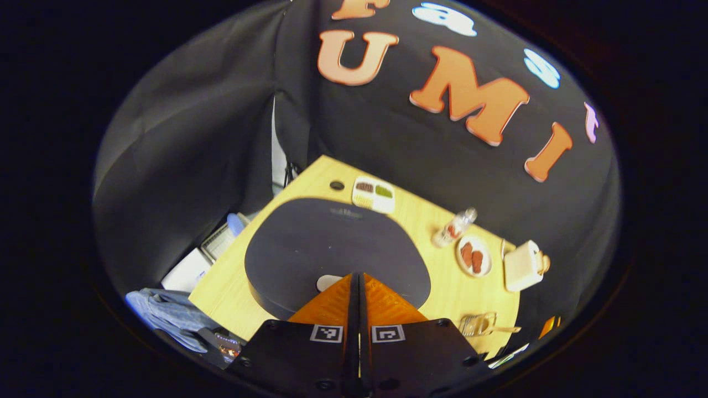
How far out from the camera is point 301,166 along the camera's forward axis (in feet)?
3.738

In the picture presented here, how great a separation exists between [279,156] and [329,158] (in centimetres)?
47.6

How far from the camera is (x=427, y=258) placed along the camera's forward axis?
510 mm

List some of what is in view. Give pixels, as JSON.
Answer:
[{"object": "cooker", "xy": [332, 249]}]

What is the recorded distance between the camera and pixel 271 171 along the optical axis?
3.887ft

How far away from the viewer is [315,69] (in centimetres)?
56.3

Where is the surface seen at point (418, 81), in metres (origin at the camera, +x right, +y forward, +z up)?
(0.216, 0.439, 0.450)

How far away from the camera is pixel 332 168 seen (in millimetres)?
768

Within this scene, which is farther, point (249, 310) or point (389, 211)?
point (389, 211)

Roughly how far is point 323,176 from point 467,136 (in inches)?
23.26

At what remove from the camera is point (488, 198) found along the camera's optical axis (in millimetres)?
557

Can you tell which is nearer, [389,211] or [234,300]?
[234,300]

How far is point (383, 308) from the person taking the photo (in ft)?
0.282

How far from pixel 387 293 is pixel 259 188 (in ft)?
4.197

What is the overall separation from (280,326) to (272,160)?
49.66 inches

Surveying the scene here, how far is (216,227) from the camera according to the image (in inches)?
34.23

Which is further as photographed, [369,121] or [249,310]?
[369,121]

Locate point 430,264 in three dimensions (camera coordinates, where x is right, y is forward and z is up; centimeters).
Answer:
(24.1, 49.1, -23.4)
